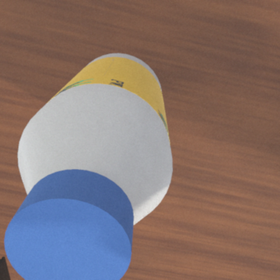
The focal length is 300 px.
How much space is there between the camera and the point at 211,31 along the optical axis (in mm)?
175

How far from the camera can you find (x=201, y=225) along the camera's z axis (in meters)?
0.232

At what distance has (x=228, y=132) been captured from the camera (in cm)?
20.0

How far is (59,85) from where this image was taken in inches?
7.51

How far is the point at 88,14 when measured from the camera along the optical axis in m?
0.173

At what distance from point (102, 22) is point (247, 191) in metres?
0.152

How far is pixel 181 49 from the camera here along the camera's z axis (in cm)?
18.0

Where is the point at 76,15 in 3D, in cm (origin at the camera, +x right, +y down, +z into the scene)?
(-3.7, -7.1, 17.4)

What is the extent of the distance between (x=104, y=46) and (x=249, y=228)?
0.172 meters

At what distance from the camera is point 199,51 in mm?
180

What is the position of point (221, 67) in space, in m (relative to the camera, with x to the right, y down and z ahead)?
(0.050, -0.044, 0.183)

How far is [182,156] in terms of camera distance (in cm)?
20.8

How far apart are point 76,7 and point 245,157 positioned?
14.4 centimetres
